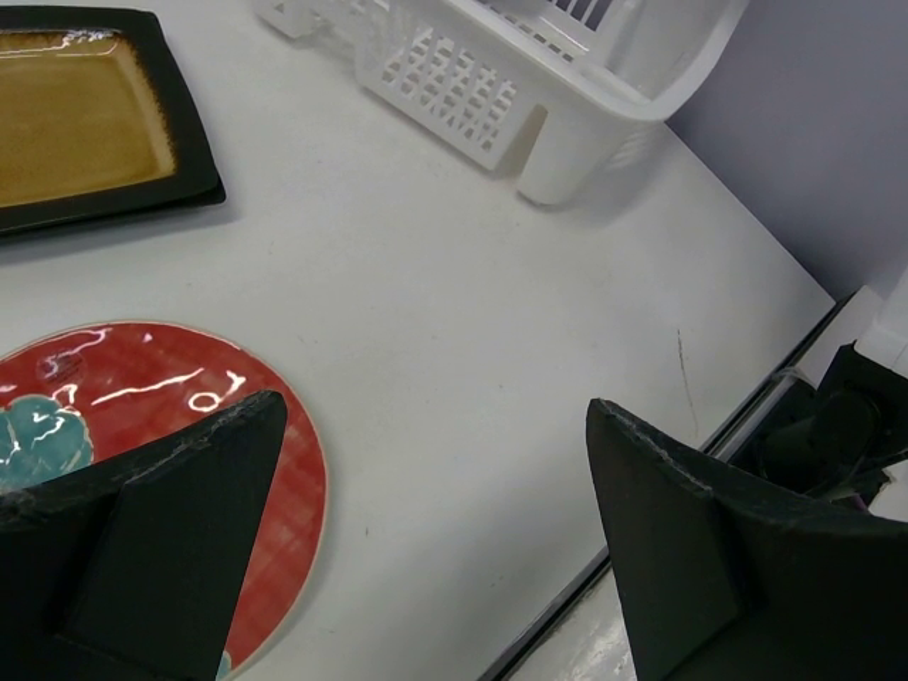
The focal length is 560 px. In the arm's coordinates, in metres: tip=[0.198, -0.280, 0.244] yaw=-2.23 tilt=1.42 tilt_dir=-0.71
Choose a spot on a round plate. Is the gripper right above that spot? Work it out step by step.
Round plate: pixel (115, 386)
Where the gripper would land: (325, 550)
Gap right in the picture ≈ -0.134 m
Gap up in the picture ≈ 0.080 m
Picture right, in the arm's axes = (cos(yaw), sin(yaw)) = (cos(-2.23), sin(-2.23)) = (-0.612, -0.790)
Picture up, in the arm's axes = (-sin(yaw), cos(yaw)) = (0.790, -0.612)
Move = gap right × picture right + gap up × picture up = -0.134 × (-0.612, -0.790) + 0.080 × (0.790, -0.612) = (0.145, 0.057) m
Goal = tip + move = (0.198, -0.280) + (0.145, 0.057) = (0.343, -0.223) m
Distance to move = √(0.145² + 0.057²) = 0.156 m
Lined up (within 0.02 m)? 0.156 ≥ 0.02, so no
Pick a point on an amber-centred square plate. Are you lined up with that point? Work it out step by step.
Amber-centred square plate: pixel (102, 134)
Where the gripper would land: (325, 550)
Gap right in the picture ≈ -0.195 m
Gap up in the picture ≈ 0.266 m
Picture right, in the arm's axes = (cos(yaw), sin(yaw)) = (cos(-2.23), sin(-2.23)) = (-0.612, -0.790)
Picture up, in the arm's axes = (-sin(yaw), cos(yaw)) = (0.790, -0.612)
Move = gap right × picture right + gap up × picture up = -0.195 × (-0.612, -0.790) + 0.266 × (0.790, -0.612) = (0.329, -0.009) m
Goal = tip + move = (0.198, -0.280) + (0.329, -0.009) = (0.527, -0.289) m
Distance to move = √(0.329² + (-0.009)²) = 0.329 m
Lined up (within 0.02 m)? 0.329 ≥ 0.02, so no
